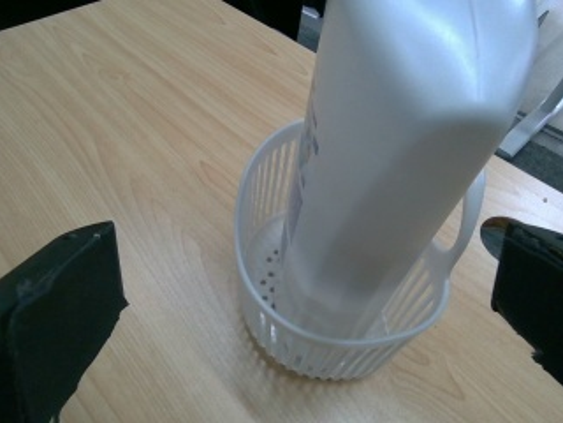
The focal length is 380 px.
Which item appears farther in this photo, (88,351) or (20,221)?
(20,221)

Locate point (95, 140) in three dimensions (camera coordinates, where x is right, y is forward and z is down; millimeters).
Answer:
(-165, 336, -64)

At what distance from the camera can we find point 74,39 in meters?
0.431

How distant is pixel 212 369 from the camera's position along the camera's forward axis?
0.227 metres

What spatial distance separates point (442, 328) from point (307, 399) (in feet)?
0.335

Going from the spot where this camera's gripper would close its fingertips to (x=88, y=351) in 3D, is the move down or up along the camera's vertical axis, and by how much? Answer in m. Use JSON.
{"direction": "down", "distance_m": 0.021}

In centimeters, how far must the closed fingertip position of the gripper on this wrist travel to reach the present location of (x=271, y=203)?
15.1

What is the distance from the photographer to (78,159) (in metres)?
0.320

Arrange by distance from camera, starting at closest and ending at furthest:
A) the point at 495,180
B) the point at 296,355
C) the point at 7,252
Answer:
the point at 296,355 < the point at 7,252 < the point at 495,180

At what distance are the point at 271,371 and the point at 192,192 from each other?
0.150m

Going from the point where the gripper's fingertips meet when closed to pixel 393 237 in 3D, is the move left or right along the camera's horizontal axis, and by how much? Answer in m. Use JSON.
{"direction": "right", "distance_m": 0.031}

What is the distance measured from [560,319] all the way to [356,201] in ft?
0.199

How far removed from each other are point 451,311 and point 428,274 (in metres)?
0.103

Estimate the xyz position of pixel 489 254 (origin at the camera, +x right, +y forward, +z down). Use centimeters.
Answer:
(15.8, 29.3, 3.3)

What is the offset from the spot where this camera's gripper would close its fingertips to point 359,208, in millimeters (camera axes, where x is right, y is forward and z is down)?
(19, 9, -7)

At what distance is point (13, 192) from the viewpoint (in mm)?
294

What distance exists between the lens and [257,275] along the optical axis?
26.2 centimetres

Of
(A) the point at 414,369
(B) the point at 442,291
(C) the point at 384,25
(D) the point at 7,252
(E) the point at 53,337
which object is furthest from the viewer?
(D) the point at 7,252

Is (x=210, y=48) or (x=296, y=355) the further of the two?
(x=210, y=48)

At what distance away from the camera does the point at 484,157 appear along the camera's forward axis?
94mm

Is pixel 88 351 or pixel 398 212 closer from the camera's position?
pixel 88 351

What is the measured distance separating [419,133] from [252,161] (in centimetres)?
12.5

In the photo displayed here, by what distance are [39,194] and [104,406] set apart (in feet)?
0.573

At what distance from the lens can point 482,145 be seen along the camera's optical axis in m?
0.088

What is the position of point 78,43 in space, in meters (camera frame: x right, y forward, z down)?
(-0.232, 0.428, -0.192)

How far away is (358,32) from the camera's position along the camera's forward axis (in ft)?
0.308

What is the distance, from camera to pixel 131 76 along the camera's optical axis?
39.5 cm
